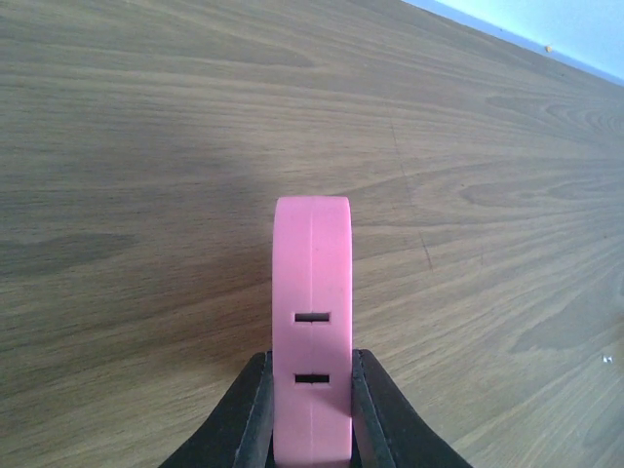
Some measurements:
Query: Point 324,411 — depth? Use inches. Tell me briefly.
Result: Looks like 3.0 in.
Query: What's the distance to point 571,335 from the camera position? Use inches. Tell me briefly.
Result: Close to 10.1 in.
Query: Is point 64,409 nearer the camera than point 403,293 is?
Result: Yes
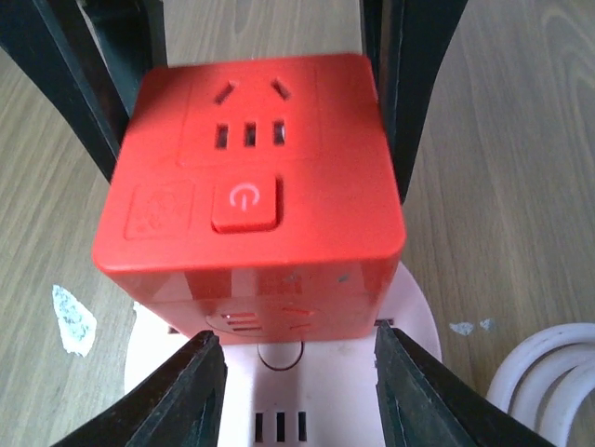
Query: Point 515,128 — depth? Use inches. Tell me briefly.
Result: Looks like 7.7 in.
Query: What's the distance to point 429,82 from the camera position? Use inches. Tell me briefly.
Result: Close to 2.9 in.
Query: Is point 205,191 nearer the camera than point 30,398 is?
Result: Yes
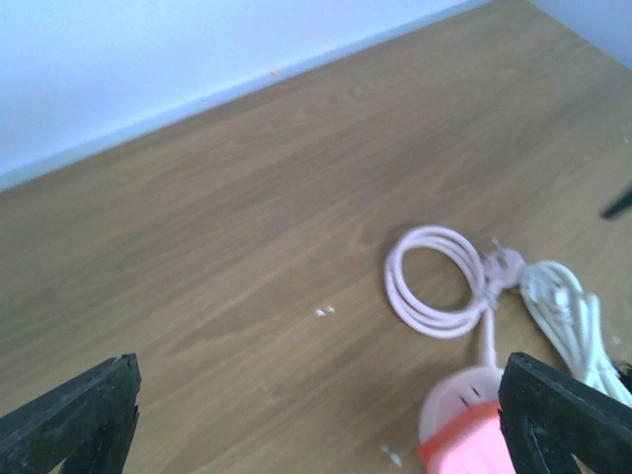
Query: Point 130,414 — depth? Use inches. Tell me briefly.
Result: Looks like 3.6 in.
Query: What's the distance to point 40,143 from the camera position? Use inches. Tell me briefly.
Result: Close to 14.5 in.
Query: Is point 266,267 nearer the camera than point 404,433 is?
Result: No
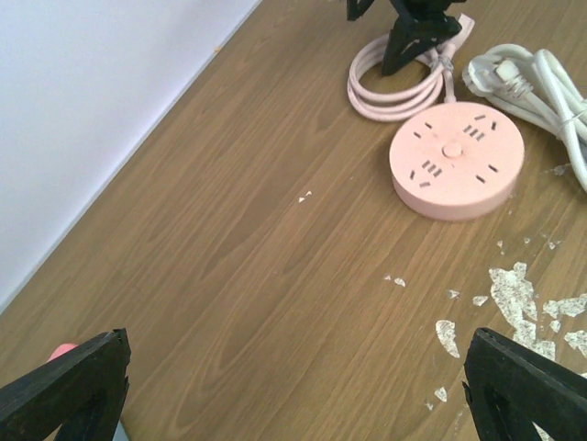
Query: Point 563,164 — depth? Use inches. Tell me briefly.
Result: Looks like 11.1 in.
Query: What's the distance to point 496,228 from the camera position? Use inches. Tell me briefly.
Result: Close to 11.0 in.
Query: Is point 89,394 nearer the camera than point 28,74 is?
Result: Yes
